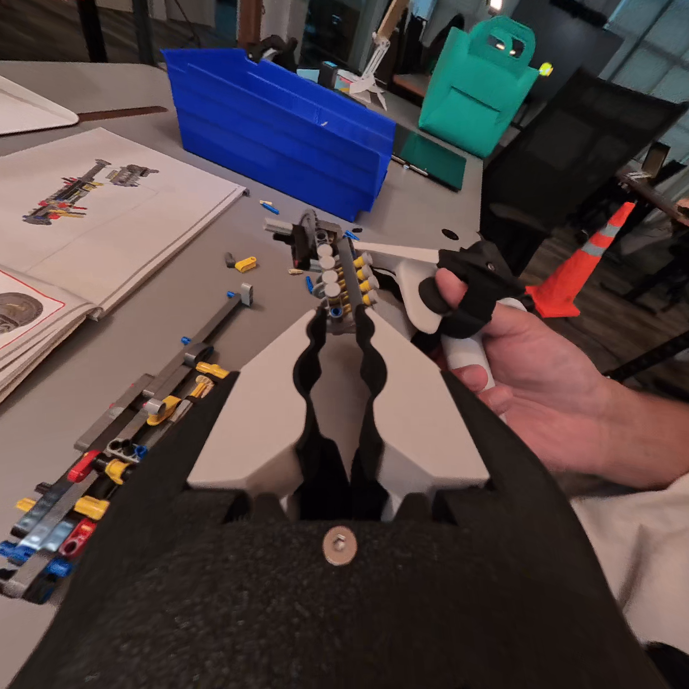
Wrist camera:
Tell me the distance from the viewpoint to the grey-and-yellow Lego engine block assembly at 337,277. Give it in cm.

15.4 cm

Find the distance between the long grey beam chassis at 123,421 and the camera. Give it in cm.

17.9 cm

From the camera, how far is the surface at 640,497 in cm?

18.0 cm

Estimate depth: the surface at 389,464. Give it in cm.

7.0 cm

depth of the surface at 584,574
Give it in cm.

5.0 cm

